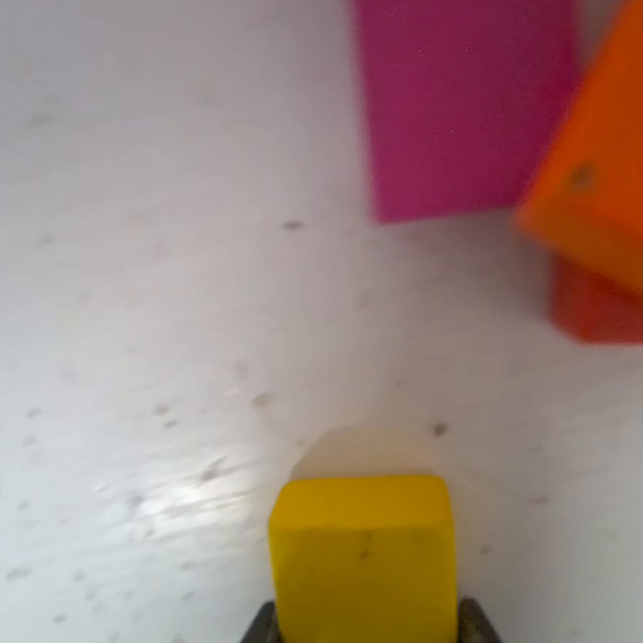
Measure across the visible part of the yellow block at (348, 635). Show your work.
Real span ≈ 2.9 cm
Edge pixels: (282, 638), (456, 631)
Span in pixels = √((456 - 282)² + (638 - 631)²) = 174 px
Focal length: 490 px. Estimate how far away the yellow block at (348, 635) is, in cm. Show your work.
Depth = focal length · real span / span in pixels = 490 · 2.9 / 174 = 8.2 cm
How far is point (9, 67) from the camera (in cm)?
7.7
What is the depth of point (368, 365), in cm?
8.7
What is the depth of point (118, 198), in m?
0.08
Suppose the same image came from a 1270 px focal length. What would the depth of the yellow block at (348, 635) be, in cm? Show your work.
Depth = focal length · real span / span in pixels = 1270 · 2.9 / 174 = 21.2 cm
